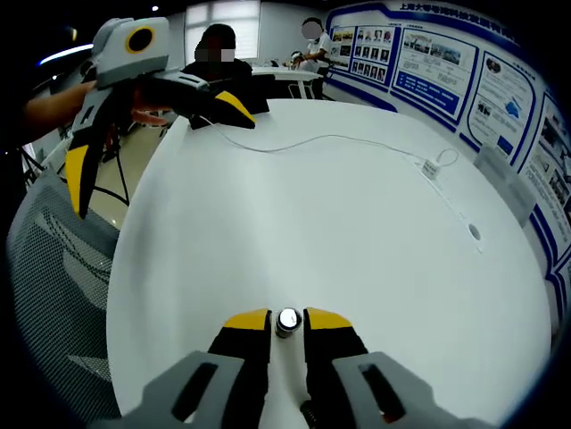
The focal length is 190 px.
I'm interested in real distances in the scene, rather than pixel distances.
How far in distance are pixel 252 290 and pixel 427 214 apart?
0.290 m

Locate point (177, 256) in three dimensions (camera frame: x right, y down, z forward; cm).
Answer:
(-12.2, 3.9, 17.6)

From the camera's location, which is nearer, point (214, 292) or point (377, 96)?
point (214, 292)

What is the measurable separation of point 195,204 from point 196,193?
0.073 feet

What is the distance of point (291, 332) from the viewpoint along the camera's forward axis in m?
0.105

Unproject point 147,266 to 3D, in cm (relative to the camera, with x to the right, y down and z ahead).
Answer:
(-15.9, 5.1, 16.3)

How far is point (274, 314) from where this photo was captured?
151 millimetres

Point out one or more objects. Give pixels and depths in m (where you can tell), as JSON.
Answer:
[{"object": "grey mesh chair", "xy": [54, 268]}, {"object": "upright metal pin", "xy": [287, 323], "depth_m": 0.099}]

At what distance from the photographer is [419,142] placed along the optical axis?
0.484 metres

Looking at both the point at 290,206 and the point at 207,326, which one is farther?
the point at 290,206

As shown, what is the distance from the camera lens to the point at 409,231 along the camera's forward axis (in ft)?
0.731

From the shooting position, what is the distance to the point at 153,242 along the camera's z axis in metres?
0.183

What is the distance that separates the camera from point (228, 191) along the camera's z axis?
9.73 inches

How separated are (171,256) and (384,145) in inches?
19.32

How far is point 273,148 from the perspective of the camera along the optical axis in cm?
33.1

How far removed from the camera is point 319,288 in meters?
0.170

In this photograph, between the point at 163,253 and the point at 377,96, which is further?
the point at 377,96

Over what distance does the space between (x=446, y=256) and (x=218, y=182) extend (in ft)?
1.165
